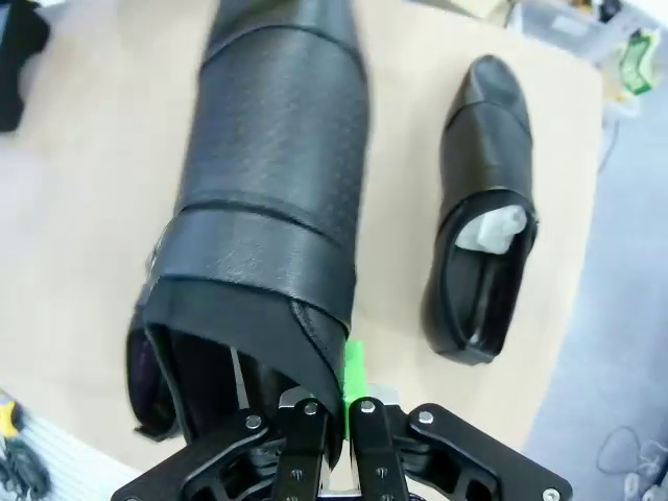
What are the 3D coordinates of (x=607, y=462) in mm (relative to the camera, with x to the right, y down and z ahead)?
(1189, 892, 1163)

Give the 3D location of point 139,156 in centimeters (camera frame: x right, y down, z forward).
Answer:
(-20.9, -10.9, 36.0)

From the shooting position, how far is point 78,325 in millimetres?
375

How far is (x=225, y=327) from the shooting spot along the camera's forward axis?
97 mm

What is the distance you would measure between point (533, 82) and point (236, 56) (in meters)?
0.329

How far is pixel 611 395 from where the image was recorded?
1.163 meters

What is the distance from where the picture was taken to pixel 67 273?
374mm

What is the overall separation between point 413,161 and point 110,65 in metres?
0.373

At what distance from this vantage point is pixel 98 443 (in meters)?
0.381

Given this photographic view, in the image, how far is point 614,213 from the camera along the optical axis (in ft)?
3.771

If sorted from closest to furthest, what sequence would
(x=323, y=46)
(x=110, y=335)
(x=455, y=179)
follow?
(x=323, y=46) < (x=455, y=179) < (x=110, y=335)

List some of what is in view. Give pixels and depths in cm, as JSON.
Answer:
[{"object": "paper-stuffed shoe", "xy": [485, 209], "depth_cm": 24.1}]

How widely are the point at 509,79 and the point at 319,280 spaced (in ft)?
1.006

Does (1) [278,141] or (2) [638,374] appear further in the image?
(2) [638,374]

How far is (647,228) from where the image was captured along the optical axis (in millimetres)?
1133

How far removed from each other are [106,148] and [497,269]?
0.418m

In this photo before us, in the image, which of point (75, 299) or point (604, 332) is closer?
point (75, 299)

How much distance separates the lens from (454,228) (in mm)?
257
